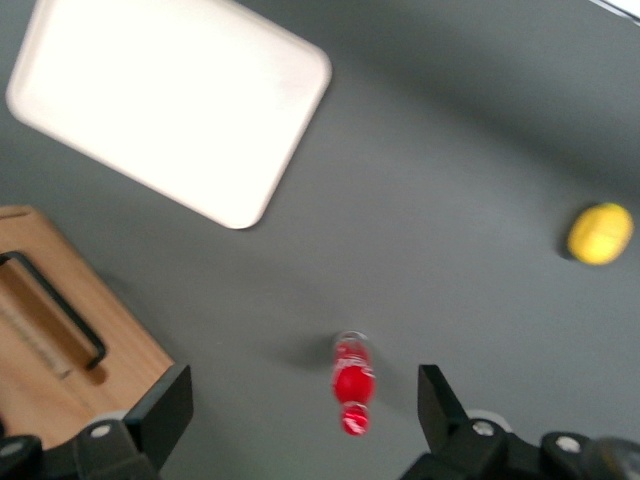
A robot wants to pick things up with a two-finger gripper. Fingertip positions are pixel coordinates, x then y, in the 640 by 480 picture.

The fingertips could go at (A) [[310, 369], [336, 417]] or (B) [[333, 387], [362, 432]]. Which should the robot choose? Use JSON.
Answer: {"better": "B", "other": "finger_hits_object"}

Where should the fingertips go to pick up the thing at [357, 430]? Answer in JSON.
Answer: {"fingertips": [[331, 409], [375, 406]]}

